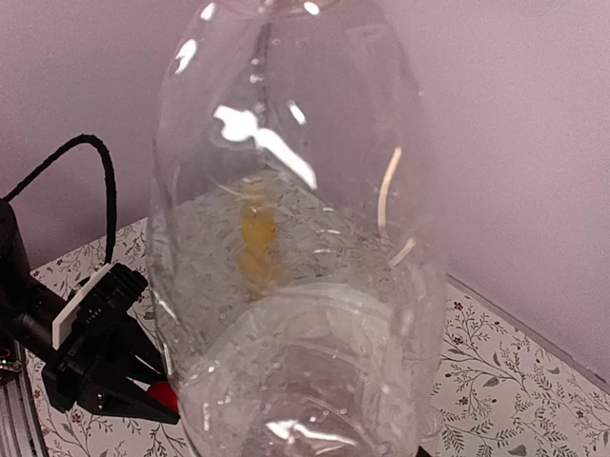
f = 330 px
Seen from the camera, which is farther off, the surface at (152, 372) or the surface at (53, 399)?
surface at (152, 372)

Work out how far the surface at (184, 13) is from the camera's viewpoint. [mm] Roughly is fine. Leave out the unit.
568

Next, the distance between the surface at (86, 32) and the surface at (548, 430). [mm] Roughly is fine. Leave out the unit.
1042

